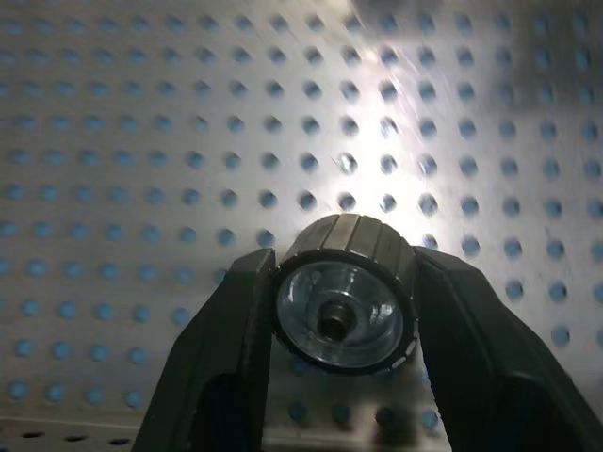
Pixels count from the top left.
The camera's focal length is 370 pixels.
Let me know the depth of the spot at pixel (228,90).

0.146 metres

I need to know which is nearer the camera, the spot at pixel (415,123) or the short ribbed roller at pixel (343,293).

the short ribbed roller at pixel (343,293)

Please give distance of the short ribbed roller at pixel (343,293) from the spot at pixel (104,217).

0.104 metres

